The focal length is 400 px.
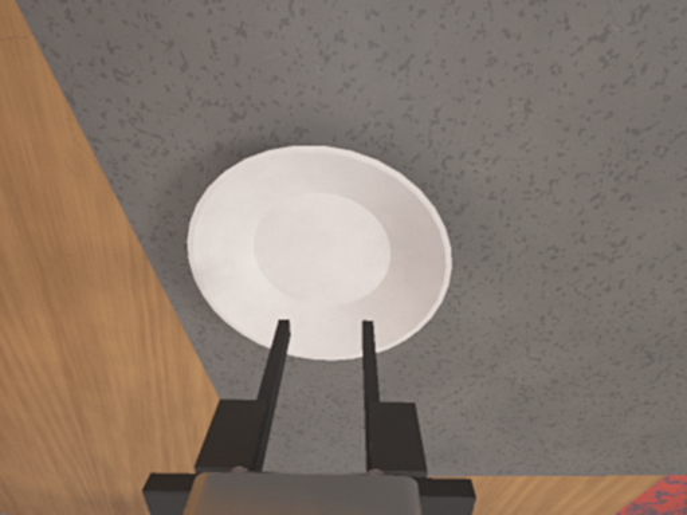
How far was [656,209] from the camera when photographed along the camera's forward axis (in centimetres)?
21.6

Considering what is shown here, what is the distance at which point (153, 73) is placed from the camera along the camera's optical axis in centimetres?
19.3

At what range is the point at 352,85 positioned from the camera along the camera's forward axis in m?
0.190

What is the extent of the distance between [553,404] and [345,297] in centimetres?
19.4

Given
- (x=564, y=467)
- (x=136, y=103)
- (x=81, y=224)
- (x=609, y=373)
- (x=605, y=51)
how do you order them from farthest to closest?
1. (x=564, y=467)
2. (x=609, y=373)
3. (x=81, y=224)
4. (x=136, y=103)
5. (x=605, y=51)

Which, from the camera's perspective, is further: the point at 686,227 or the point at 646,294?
the point at 646,294

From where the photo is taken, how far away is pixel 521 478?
0.384m

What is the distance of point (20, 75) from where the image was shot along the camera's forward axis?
0.198 metres

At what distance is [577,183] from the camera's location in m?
0.211

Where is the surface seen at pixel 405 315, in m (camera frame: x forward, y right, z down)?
(0.250, 0.039, 0.036)

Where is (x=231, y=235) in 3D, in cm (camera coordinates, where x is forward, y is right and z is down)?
(23.1, -6.4, -1.3)

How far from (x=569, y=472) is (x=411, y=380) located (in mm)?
197

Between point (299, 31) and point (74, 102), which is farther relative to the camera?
point (74, 102)

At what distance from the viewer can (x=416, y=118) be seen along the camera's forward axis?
0.197 metres

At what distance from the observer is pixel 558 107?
0.190 metres

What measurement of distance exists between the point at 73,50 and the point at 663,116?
0.278 m
